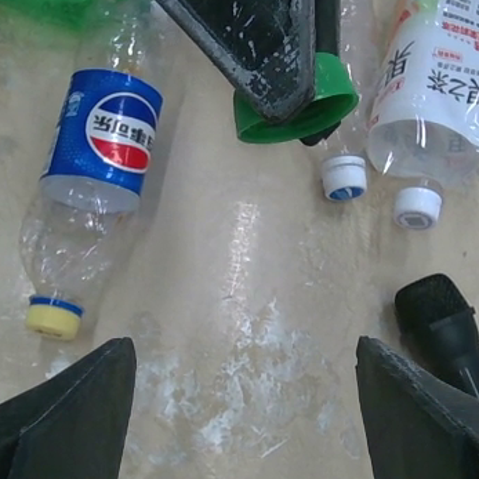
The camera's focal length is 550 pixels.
(1) Suppose the frame were flipped horizontally; would the white cap near (x=344, y=177) then be leftward of the black microphone?
Solution: no
(2) If you scanned the image starting at its right edge, which would you reach last, the white cap near (x=344, y=177) or the black microphone?
Solution: the white cap
